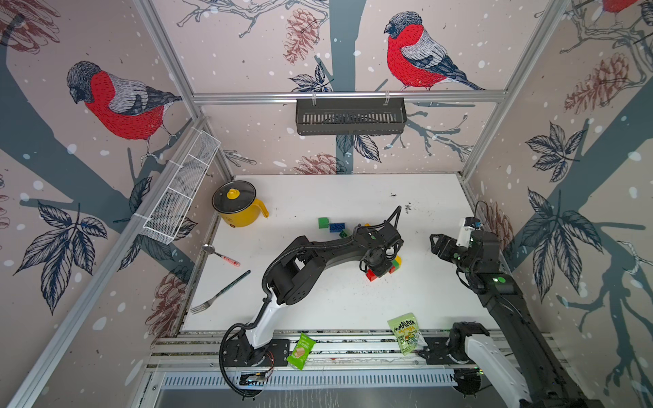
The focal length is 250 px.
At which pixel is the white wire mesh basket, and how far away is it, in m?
(188, 177), 0.949 m
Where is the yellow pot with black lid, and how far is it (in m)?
(236, 202), 1.008 m
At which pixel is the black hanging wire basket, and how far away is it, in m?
(314, 116), 0.955 m
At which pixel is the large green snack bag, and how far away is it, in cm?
(405, 327), 78.4 cm
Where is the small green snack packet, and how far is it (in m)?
(303, 348), 0.745 m
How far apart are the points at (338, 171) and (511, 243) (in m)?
0.79
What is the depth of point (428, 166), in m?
1.24
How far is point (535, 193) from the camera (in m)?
0.80
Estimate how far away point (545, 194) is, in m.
0.76
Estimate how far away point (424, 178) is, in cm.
123.8
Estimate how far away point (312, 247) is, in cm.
55.6
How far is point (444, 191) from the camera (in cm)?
118.5
